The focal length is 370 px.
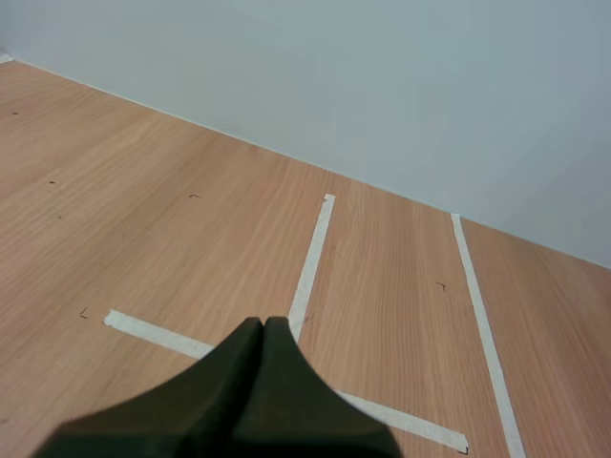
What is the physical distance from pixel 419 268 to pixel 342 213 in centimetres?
10.2

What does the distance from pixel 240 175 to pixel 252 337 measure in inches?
13.16

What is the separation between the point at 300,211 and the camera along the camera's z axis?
39.0 cm

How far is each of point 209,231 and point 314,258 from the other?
0.318ft

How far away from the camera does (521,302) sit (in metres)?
0.376

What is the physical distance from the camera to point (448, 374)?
27.9 cm

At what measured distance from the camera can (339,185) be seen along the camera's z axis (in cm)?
45.5

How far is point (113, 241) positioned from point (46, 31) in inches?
13.32

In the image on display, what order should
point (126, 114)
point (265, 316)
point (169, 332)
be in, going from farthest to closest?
point (126, 114)
point (265, 316)
point (169, 332)

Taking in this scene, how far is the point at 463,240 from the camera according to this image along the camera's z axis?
0.439m

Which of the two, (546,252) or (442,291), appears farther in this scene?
(546,252)

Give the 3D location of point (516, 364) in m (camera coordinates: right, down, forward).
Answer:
(0.173, 0.111, 0.307)

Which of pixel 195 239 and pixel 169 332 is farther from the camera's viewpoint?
pixel 195 239

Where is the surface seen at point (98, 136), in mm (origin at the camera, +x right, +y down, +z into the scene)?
(-225, -102, 391)

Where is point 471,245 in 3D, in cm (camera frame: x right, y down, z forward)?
(19.1, 1.6, 43.6)

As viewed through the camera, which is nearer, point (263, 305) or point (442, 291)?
point (263, 305)

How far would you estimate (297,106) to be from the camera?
438 millimetres

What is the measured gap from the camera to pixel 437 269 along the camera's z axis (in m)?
0.380

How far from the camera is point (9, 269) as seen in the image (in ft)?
0.796

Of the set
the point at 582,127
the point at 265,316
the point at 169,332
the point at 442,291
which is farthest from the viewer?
the point at 582,127

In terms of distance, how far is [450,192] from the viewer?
1.529ft

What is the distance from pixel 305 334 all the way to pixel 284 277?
0.186ft

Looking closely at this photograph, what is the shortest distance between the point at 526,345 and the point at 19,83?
0.608 metres
